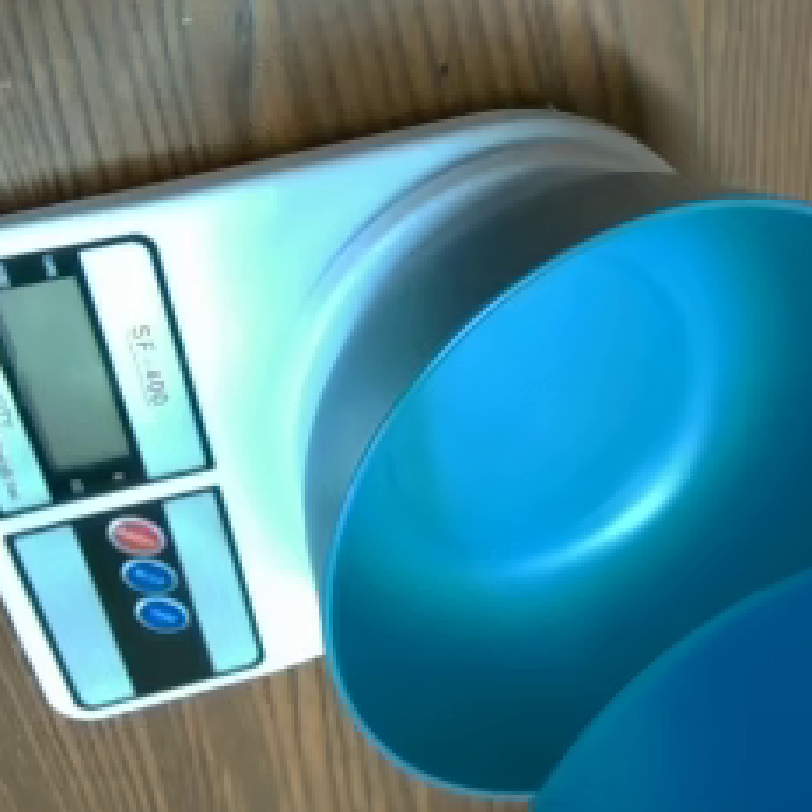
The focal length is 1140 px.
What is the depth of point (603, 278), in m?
0.298
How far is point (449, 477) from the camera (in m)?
0.317
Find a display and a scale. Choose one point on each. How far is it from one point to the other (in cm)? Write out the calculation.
Display: at (43, 320), depth: about 26.1 cm
Scale: at (120, 330), depth: about 26.9 cm
Gap across the image: about 1.5 cm
Depth gap = 26.9 - 26.1 = 0.8 cm
Straight-line distance = sqrt(gap across the image^2 + depth gap^2) = sqrt(1.5^2 + 0.8^2) = 1.7 cm
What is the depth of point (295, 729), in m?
0.395
